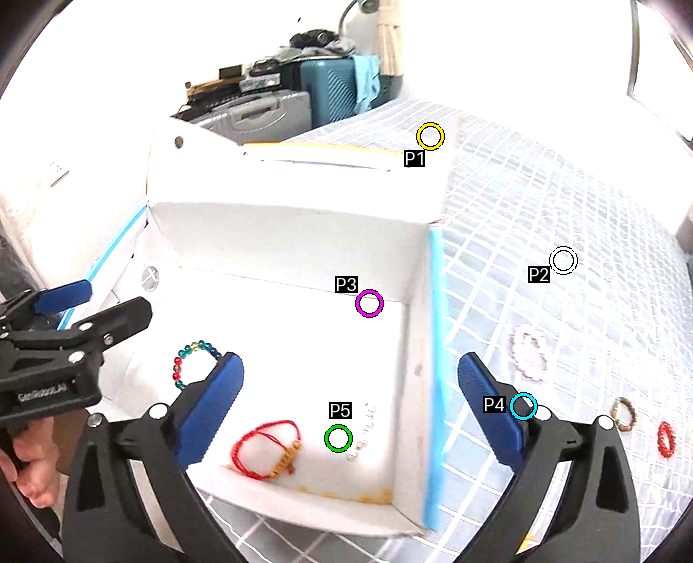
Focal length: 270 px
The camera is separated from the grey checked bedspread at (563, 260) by 15.8 inches.
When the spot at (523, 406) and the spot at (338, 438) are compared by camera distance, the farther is the spot at (338, 438).
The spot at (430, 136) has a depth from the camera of 30.4 inches.
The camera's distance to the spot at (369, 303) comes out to 12.2 inches.
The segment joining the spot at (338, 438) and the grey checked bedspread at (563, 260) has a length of 19.7 inches.
